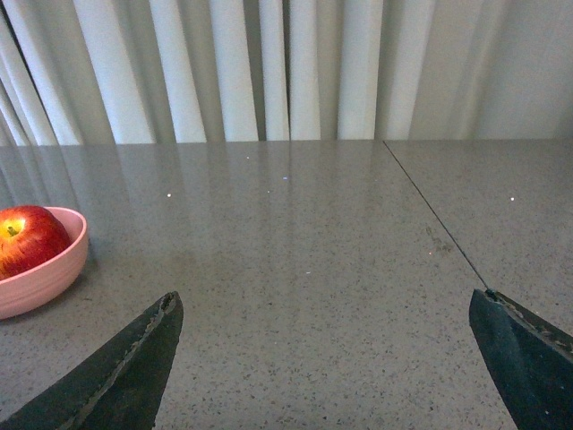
the apple side relative to gripper (left/right):
left
sideways alignment to the bowl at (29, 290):
left 215 mm
camera range to the apple:
316 mm
